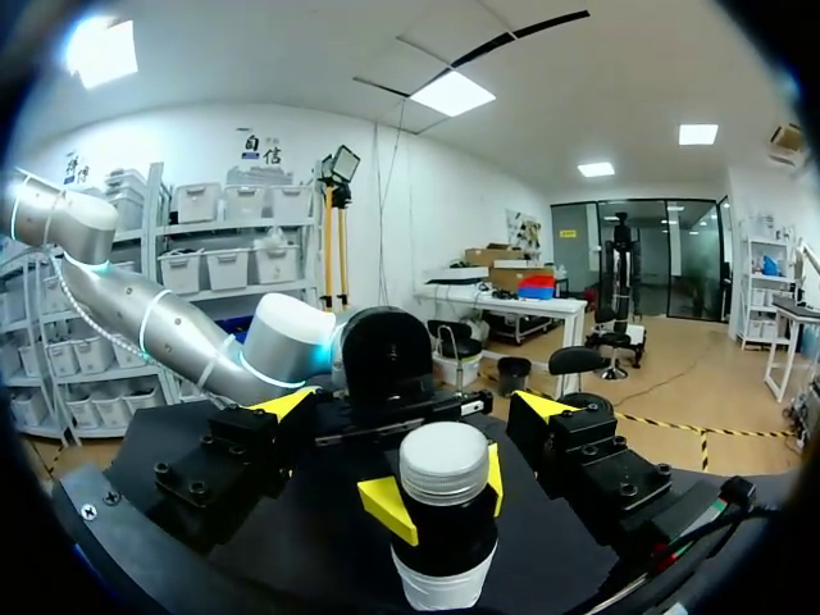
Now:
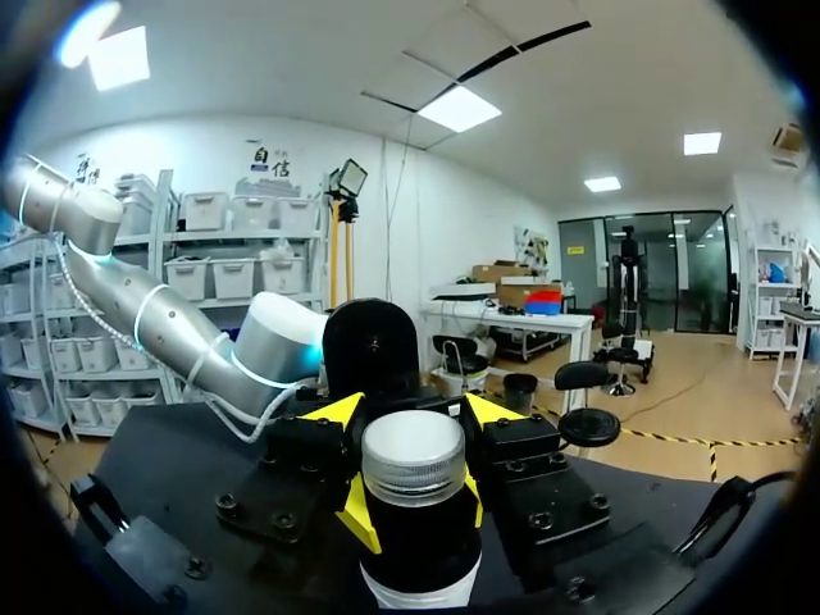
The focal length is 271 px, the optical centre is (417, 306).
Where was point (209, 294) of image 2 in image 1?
[204, 285]
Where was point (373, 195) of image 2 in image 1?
[365, 180]
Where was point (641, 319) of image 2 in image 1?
[633, 304]
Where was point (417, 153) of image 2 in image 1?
[409, 137]
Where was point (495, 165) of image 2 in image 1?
[488, 149]
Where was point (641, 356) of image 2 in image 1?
[633, 341]
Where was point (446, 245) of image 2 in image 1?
[439, 229]
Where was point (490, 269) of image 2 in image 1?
[482, 253]
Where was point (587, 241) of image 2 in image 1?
[579, 225]
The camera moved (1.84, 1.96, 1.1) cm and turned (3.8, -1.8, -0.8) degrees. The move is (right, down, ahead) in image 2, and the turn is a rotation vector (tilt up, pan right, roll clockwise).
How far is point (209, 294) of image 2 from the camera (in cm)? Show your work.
Match in image 1: (204, 285)
Lens distortion: too large to triangulate
Estimated depth ≈ 122.7 cm
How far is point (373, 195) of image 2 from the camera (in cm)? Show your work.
Match in image 1: (365, 180)
Lens distortion: too large to triangulate
Estimated depth ≈ 230.6 cm
